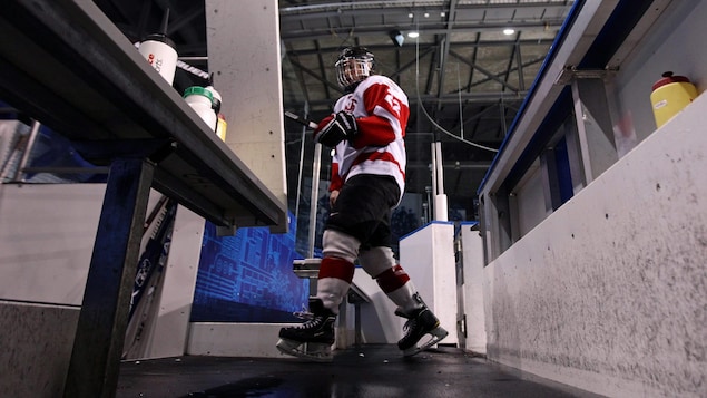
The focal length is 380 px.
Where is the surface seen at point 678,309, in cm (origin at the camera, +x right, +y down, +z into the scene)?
(49, 17, 57)

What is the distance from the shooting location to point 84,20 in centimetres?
43

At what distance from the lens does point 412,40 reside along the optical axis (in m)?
4.23

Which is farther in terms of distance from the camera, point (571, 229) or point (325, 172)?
point (325, 172)

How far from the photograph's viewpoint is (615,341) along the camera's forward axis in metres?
0.74

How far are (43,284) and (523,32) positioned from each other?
477cm

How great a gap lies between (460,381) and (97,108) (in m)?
0.97

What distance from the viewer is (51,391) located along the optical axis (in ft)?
1.69

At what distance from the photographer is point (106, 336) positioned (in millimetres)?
502

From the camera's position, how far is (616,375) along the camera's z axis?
0.73m

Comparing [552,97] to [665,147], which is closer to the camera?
[665,147]

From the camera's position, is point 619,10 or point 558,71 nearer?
point 619,10

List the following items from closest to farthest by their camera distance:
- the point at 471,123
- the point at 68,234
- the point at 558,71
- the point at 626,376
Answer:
the point at 626,376 → the point at 558,71 → the point at 68,234 → the point at 471,123

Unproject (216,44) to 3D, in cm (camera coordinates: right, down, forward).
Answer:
(-43, -48, 119)

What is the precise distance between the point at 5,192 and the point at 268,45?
217cm

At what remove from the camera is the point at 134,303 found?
6.64ft

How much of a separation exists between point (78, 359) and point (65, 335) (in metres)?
0.06

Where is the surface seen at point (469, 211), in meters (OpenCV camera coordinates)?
(2.44, 0.26, 7.99)

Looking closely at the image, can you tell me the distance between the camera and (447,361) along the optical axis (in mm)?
1543

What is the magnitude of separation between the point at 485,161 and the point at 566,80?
5.99 meters

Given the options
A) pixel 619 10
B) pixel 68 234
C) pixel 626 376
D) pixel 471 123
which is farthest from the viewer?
pixel 471 123

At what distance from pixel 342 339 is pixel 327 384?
1706 mm

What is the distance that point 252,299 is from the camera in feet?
10.1
